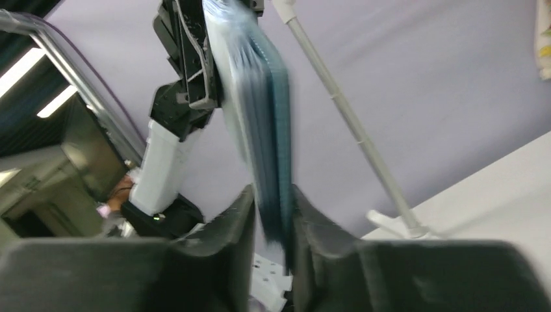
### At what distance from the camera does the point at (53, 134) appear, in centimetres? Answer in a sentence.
The estimated depth of the point at (53, 134) from the camera is 387.1 centimeters.

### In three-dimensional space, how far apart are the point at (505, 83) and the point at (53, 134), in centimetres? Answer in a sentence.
The point at (53, 134) lies at a distance from the point at (505, 83) of about 484.1 centimeters.

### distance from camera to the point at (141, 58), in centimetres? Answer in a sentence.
From where the picture was taken, the point at (141, 58) is about 70.9 centimeters away.

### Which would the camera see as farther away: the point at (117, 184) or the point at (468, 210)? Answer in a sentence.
Measured from the camera, the farther of the point at (117, 184) and the point at (468, 210) is the point at (117, 184).

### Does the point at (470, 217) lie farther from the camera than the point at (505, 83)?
No

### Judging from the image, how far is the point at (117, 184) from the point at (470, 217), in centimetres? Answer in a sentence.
Taking depth into account, the point at (117, 184) and the point at (470, 217) are 77.6 centimeters apart.

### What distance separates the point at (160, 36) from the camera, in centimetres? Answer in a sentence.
Seen from the camera, the point at (160, 36) lies at a depth of 33.6 centimeters.

